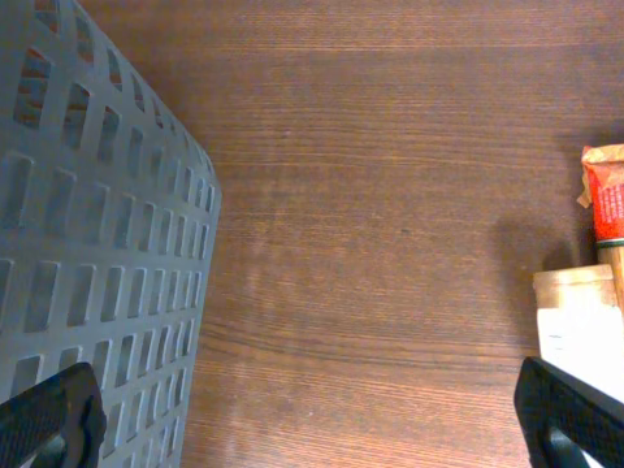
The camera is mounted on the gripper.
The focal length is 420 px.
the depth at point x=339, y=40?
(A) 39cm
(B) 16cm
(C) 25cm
(A)
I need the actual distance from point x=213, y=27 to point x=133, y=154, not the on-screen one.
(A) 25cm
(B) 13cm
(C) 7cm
(A)
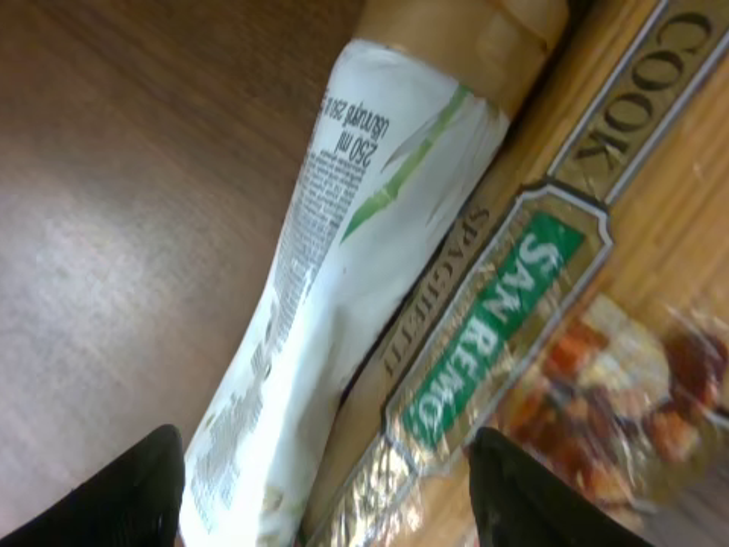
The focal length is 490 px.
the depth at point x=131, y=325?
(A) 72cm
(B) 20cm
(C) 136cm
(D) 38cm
(B)
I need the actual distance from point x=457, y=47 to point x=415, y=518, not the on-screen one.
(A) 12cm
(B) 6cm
(A)
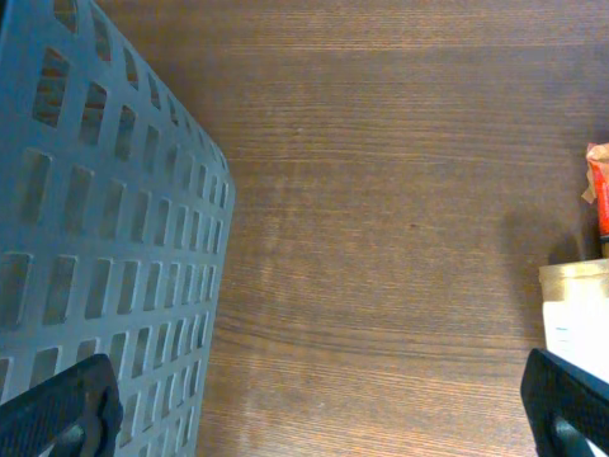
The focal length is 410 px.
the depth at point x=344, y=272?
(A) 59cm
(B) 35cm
(B)
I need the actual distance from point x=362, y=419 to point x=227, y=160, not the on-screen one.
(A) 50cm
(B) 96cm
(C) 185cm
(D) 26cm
(D)
